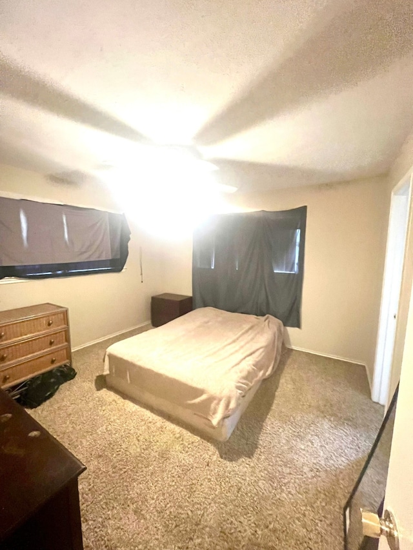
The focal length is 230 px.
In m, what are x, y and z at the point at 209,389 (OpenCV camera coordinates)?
(0.02, 0.86, 1.74)

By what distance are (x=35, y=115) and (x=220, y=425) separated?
2.47 meters

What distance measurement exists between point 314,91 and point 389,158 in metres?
1.49

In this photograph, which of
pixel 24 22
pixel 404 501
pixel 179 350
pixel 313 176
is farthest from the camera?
pixel 313 176

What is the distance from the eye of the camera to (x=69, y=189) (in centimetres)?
305

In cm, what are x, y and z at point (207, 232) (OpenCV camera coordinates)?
(2, -72, 389)

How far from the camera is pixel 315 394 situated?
2342 millimetres

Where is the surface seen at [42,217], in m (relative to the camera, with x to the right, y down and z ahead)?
(-1.96, -0.69, 2.77)

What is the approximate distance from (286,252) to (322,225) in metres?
0.57

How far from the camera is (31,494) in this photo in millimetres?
651

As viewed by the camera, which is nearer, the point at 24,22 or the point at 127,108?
the point at 24,22

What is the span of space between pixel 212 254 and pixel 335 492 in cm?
310

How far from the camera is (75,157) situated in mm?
2246

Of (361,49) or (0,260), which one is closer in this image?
(361,49)

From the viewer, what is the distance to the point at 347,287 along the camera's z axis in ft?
9.82

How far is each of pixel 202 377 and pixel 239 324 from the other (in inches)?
55.1

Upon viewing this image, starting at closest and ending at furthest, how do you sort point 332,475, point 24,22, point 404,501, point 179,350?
1. point 404,501
2. point 24,22
3. point 332,475
4. point 179,350

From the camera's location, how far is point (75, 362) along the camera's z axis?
291 centimetres

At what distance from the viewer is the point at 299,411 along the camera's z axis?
6.89 ft

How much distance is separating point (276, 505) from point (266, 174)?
2834 millimetres

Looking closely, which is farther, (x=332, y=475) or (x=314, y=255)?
(x=314, y=255)

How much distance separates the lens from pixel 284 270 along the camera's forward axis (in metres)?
3.38

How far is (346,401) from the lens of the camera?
225 cm
